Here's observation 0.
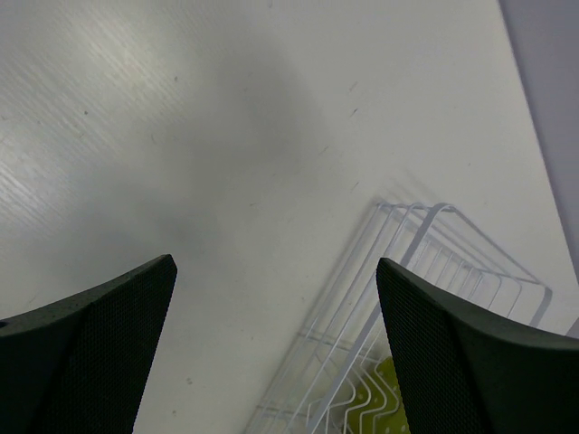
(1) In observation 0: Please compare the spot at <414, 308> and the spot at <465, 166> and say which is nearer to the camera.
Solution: The spot at <414, 308>.
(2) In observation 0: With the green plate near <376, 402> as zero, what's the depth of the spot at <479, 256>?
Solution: Approx. 8.5 cm.
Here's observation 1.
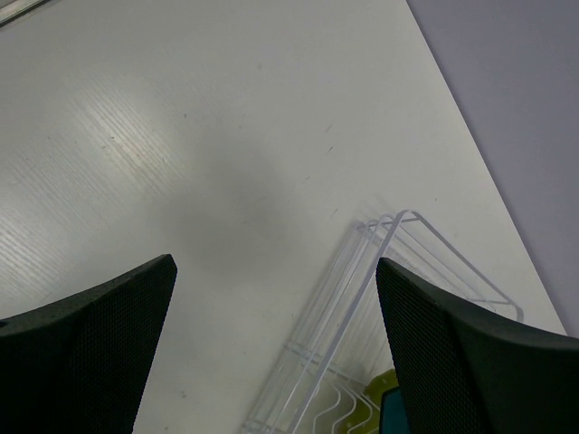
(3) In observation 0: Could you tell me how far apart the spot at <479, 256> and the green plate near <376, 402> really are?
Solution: Approx. 28.8 cm.
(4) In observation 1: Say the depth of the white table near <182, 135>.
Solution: Approx. 39.5 cm.
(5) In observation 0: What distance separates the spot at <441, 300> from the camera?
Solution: Approx. 9.6 cm.
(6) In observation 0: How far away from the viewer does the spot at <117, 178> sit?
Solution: Approx. 30.9 cm.
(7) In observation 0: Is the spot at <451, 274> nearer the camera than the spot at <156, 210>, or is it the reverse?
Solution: The spot at <156, 210>.
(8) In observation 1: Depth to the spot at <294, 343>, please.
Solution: Approx. 47.0 cm.
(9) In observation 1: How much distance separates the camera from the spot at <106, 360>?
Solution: Approx. 9.6 cm.
